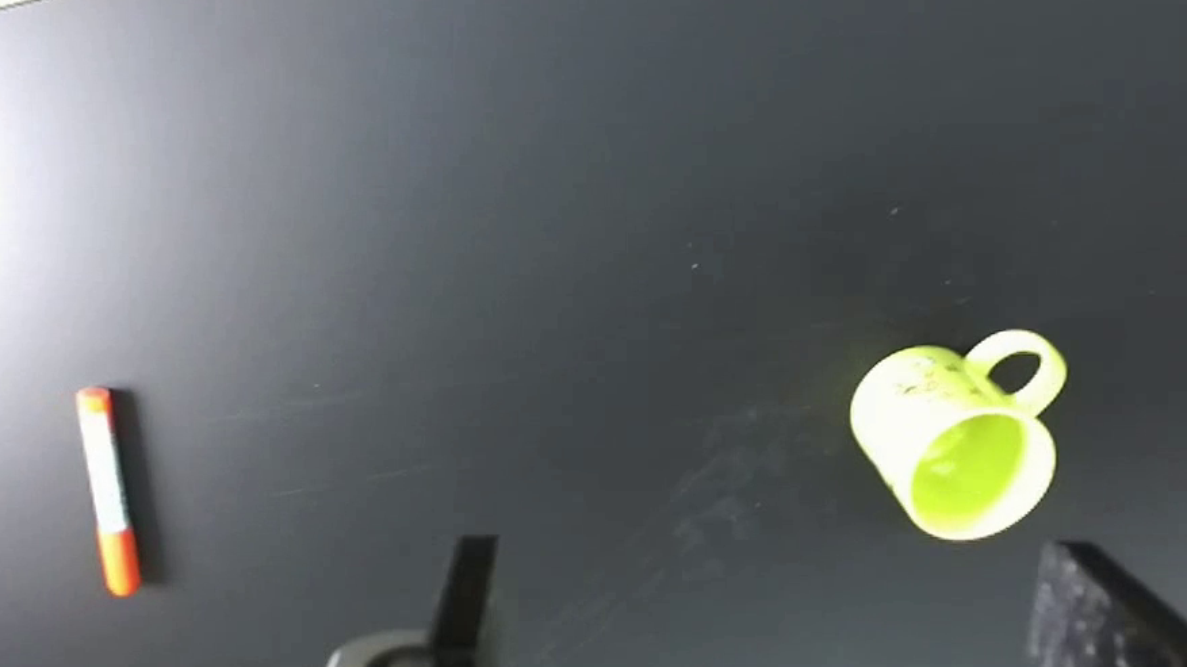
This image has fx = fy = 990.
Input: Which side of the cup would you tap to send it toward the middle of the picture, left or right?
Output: right
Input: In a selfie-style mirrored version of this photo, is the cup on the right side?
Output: no
